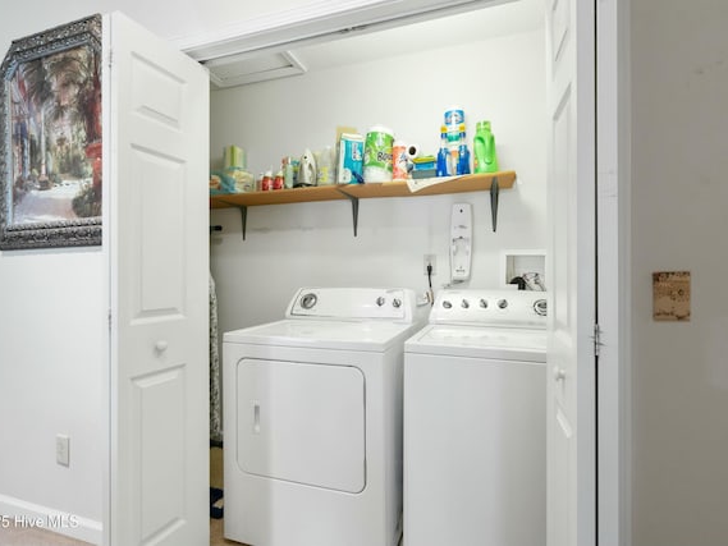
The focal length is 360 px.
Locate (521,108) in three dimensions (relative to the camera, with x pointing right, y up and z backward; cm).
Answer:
(85, 89, -194)

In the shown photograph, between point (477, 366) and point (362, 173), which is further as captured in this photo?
point (362, 173)

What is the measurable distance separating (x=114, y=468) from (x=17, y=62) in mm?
1900

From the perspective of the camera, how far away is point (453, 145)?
1886 mm

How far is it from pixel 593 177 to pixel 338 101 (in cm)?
198

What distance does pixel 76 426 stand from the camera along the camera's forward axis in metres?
1.65

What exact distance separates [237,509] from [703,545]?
159cm

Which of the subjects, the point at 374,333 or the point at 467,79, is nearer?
the point at 374,333

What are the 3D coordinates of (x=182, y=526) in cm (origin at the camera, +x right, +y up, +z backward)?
(-70, -98, -142)

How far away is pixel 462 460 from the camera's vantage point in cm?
131

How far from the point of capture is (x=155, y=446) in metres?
1.32

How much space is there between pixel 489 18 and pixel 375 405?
1946 mm

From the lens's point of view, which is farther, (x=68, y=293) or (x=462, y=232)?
(x=462, y=232)

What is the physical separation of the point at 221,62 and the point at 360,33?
613 millimetres

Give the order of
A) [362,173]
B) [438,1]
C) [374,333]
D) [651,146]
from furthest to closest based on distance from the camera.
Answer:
[362,173]
[374,333]
[438,1]
[651,146]

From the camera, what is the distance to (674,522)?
34.2 inches

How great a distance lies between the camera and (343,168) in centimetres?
203

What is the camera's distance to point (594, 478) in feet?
2.21

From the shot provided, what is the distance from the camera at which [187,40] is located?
4.78ft

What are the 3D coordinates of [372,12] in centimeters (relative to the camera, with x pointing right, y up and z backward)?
(3, 89, -125)

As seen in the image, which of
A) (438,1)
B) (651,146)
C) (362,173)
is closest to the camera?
(651,146)

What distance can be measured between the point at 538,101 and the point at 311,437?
199 centimetres

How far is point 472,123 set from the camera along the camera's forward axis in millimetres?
2033
